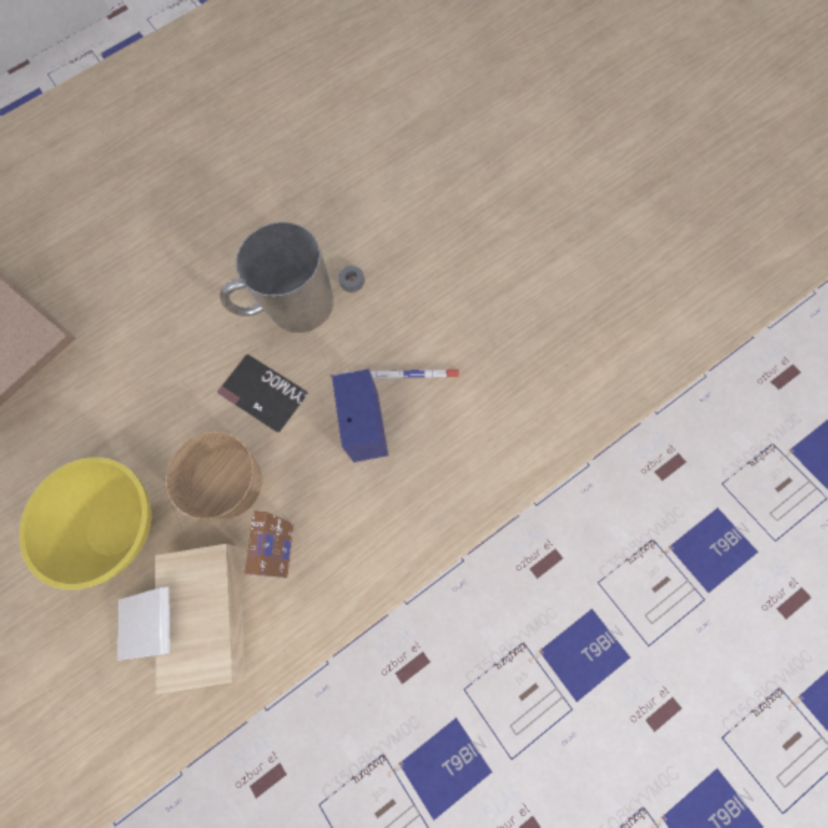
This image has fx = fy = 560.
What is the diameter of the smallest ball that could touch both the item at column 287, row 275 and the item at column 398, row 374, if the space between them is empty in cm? 5.9
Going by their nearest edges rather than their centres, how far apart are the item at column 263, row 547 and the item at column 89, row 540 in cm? 10.9
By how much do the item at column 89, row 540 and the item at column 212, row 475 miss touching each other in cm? 1.7
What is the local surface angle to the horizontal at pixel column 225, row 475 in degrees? 0
